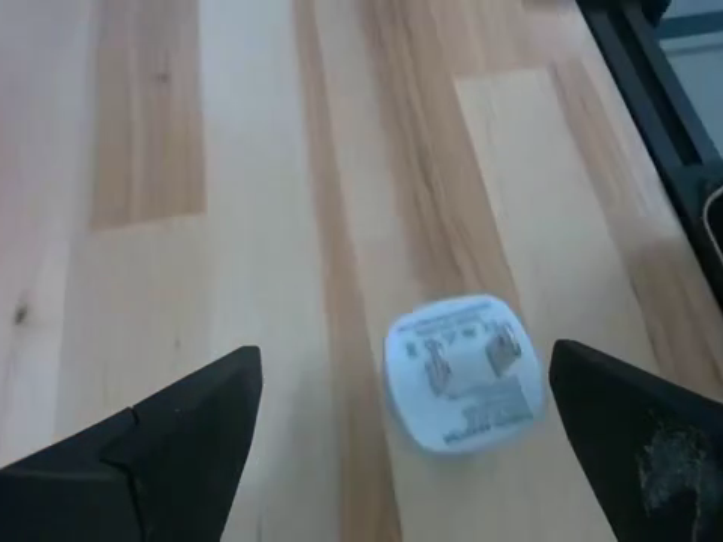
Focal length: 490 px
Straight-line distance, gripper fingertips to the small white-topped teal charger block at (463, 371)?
~17mm
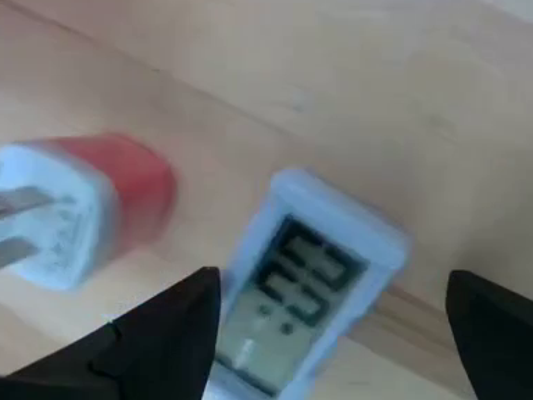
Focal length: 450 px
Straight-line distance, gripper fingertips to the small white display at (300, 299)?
~9mm
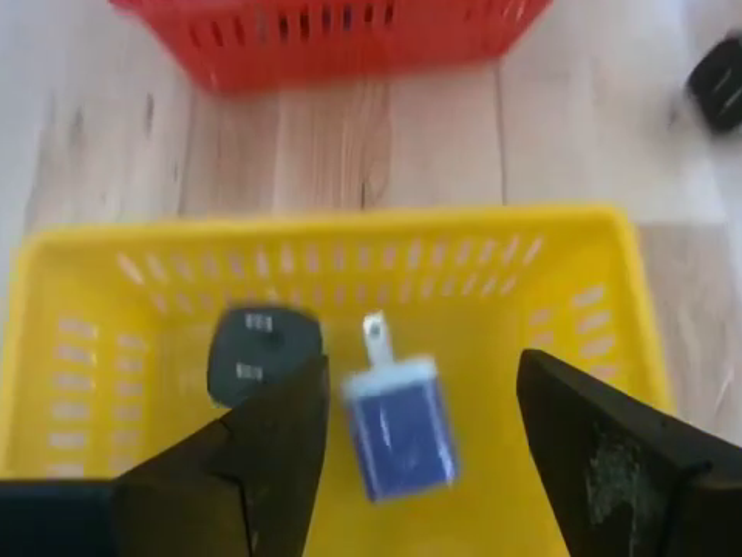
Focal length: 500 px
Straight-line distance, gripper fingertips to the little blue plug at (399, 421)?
~32mm
